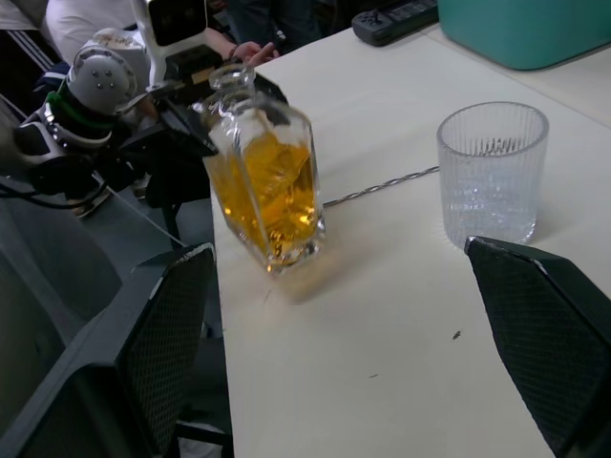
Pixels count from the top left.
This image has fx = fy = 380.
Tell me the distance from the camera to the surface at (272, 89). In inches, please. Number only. 11.0
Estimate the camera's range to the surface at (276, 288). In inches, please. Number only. 12.7
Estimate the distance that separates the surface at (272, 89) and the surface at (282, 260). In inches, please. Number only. 5.1
